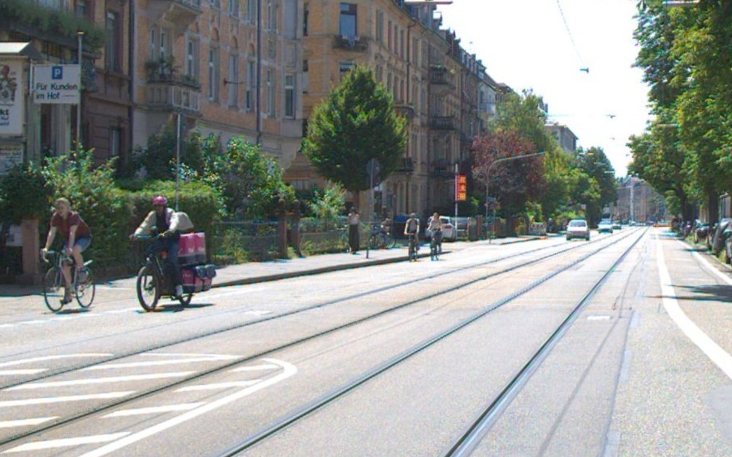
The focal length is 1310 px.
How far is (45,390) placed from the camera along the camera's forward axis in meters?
11.8

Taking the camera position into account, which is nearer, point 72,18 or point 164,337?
point 164,337

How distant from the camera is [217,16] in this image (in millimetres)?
56471

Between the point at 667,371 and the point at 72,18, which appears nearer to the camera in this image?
the point at 667,371

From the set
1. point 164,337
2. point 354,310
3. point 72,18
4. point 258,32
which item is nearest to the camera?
point 164,337

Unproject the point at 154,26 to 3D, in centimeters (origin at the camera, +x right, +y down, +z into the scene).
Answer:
(-761, -702, 4879)

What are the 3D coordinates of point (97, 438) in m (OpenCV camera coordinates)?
(-1.79, 1.35, 9.15)

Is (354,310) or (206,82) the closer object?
(354,310)

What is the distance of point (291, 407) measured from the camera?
1049cm

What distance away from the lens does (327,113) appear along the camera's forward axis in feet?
231

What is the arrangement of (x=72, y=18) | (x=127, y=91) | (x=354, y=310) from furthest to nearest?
(x=127, y=91), (x=72, y=18), (x=354, y=310)

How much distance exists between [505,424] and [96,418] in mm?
3128

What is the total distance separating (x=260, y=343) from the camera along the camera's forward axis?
15825 millimetres

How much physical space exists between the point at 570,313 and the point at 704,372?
25.3 ft

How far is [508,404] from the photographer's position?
416 inches

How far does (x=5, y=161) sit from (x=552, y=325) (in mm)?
13946

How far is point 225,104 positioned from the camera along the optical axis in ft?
188

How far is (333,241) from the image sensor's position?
51617 millimetres

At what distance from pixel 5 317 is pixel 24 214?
24.5 ft

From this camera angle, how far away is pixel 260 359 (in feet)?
46.2

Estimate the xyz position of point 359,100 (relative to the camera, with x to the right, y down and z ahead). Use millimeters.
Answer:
(-330, -6510, 70143)

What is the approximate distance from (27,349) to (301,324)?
4540 millimetres

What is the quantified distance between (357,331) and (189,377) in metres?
4.84
